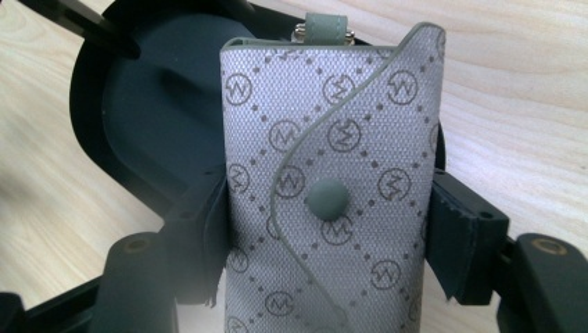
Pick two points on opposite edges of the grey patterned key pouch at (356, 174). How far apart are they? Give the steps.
Real span: about 5.3 cm
Edges: (228, 174), (433, 174)
Span in the image = 433 - 228 = 205 px
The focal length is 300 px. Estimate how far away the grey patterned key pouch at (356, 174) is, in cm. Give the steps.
Distance from the camera = focal length * real span / span in the image = 300 * 5.3 / 205 = 7.8 cm
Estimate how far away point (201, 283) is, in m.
0.070
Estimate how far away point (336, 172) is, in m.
0.075
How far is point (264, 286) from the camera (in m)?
0.082
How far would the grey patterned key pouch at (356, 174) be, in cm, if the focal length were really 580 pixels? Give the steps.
Distance from the camera = focal length * real span / span in the image = 580 * 5.3 / 205 = 15.0 cm
